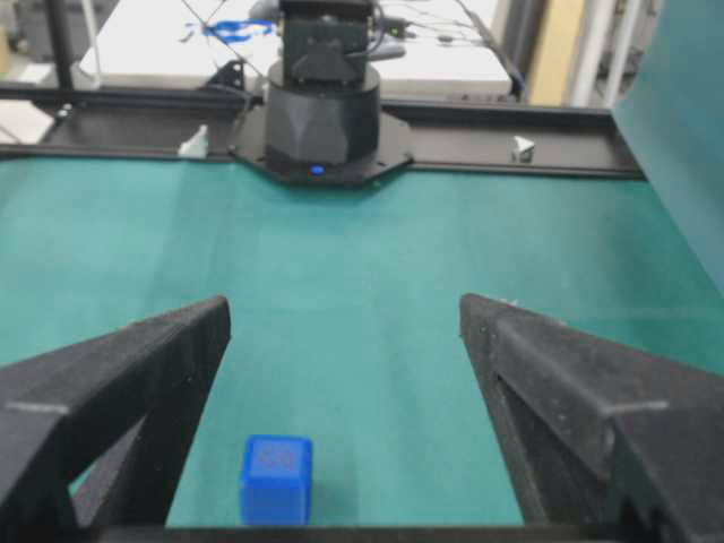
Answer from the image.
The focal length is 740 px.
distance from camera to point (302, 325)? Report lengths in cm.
56.8
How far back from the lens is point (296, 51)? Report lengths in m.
0.712
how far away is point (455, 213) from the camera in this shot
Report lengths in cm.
71.5
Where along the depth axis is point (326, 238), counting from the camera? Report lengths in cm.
66.5
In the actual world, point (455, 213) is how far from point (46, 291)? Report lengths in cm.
37.3
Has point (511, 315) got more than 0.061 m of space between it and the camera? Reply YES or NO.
YES
